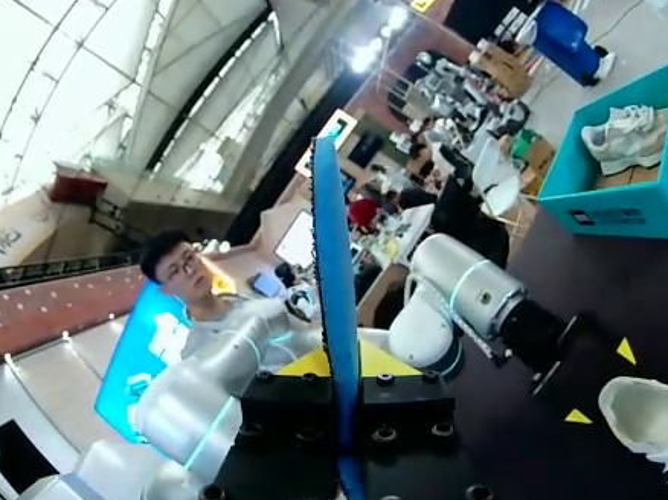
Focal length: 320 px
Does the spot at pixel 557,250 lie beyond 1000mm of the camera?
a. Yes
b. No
b.
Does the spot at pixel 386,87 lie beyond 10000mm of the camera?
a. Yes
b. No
b.
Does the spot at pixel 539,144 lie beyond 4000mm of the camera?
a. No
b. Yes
a.
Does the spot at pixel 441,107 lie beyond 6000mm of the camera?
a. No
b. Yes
a.
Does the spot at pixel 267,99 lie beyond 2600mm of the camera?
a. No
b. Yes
b.
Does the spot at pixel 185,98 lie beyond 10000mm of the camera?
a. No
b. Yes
a.
